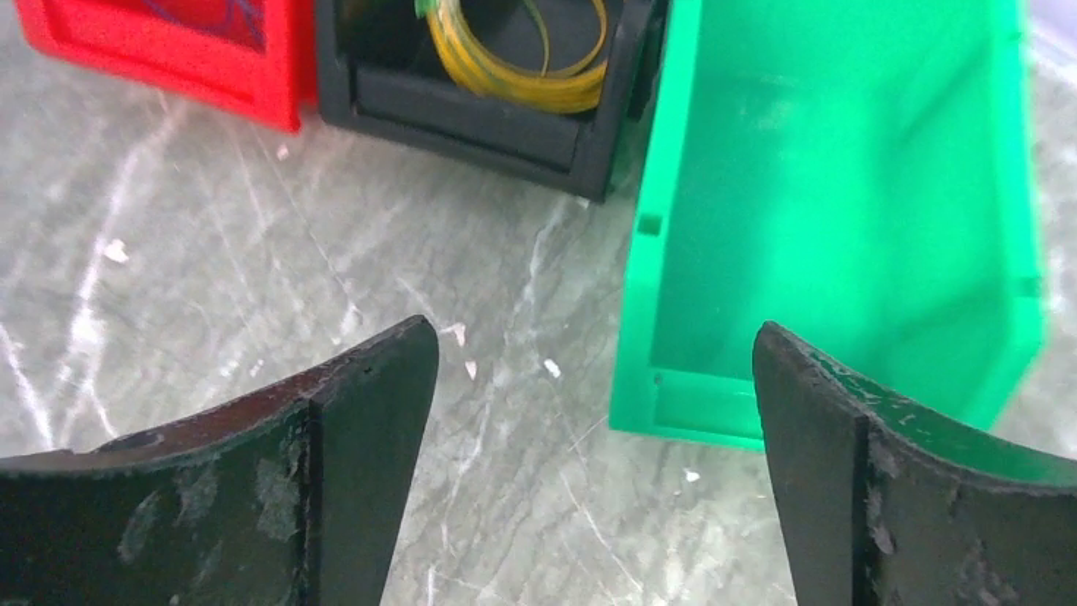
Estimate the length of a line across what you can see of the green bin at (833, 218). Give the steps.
Physical span ≈ 11.9 cm
Edge pixels: (646, 167), (1033, 228)
Apparent span = √((1033 − 646)² + (228 − 167)²) = 392 px
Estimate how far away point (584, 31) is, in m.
0.299
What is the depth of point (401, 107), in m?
0.243
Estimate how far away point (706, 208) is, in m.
0.272
